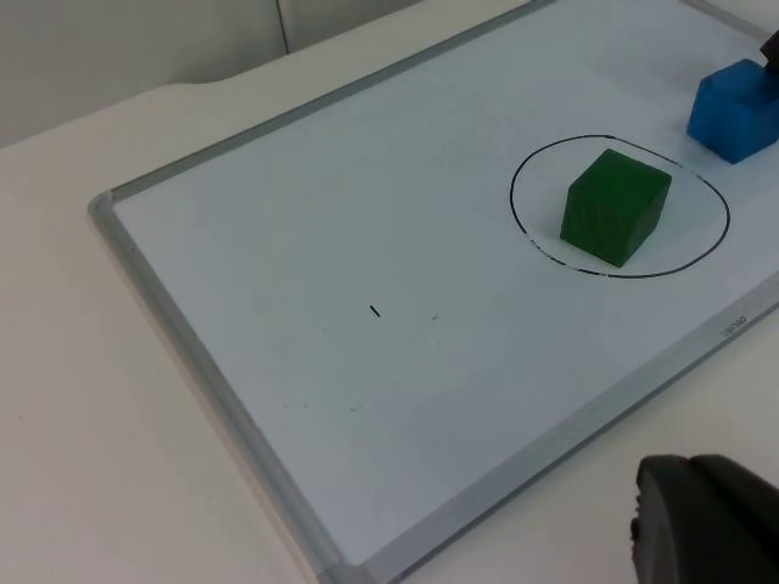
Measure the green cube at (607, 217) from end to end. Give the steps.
True span: about 6.7 cm
Edge pixels: (590, 252), (636, 160)
Span in pixels = sqrt((636 - 590)^2 + (252 - 160)^2) = 103 px
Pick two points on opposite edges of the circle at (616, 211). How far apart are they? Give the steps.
True span: about 15.7 cm
Edge pixels: (515, 174), (717, 248)
Span in pixels = sqrt((717 - 515)^2 + (248 - 174)^2) = 215 px
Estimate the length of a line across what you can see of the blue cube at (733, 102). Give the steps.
True span: about 7.5 cm
Edge pixels: (733, 65), (733, 163)
Span in pixels = 163 - 65 = 98 px
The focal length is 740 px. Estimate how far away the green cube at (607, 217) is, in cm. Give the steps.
Depth = focal length * true span / span in pixels = 740 * 6.7 / 103 = 48.1 cm
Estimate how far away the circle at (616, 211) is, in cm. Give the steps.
Depth = focal length * true span / span in pixels = 740 * 15.7 / 215 = 54.0 cm
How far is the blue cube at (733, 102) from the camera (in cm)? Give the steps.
Depth = focal length * true span / span in pixels = 740 * 7.5 / 98 = 56.6 cm
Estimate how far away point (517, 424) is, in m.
0.439
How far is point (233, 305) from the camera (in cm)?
51.7
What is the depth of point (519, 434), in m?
0.434
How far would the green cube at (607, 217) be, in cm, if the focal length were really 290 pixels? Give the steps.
Depth = focal length * true span / span in pixels = 290 * 6.7 / 103 = 18.9 cm
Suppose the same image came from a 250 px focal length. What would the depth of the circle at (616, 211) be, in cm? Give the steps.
Depth = focal length * true span / span in pixels = 250 * 15.7 / 215 = 18.3 cm
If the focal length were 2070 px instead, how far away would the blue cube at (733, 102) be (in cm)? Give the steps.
Depth = focal length * true span / span in pixels = 2070 * 7.5 / 98 = 158.4 cm
